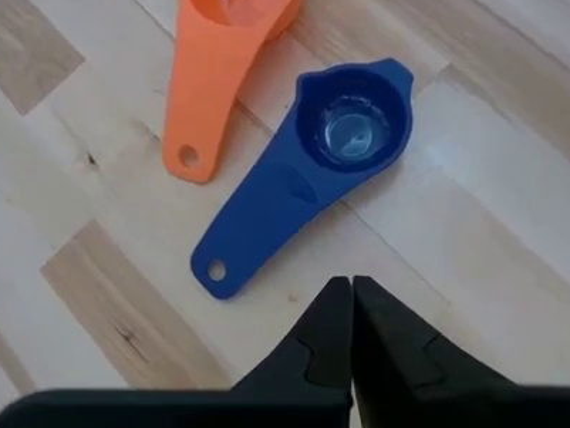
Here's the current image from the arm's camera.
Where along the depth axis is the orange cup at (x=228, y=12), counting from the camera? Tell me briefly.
Somewhere near 224 mm.
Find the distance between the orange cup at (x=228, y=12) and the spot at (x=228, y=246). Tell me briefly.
Roughly 112 mm in a straight line.
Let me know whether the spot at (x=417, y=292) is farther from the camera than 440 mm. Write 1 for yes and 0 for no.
0
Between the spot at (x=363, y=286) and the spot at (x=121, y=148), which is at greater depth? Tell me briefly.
Looks like the spot at (x=121, y=148).
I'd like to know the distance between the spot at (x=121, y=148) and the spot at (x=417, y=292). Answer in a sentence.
It's about 164 mm.
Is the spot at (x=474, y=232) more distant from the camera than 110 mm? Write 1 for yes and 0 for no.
1
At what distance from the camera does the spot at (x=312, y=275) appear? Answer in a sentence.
The depth is 215 mm.
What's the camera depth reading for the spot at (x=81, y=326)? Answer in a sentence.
The depth is 228 mm.
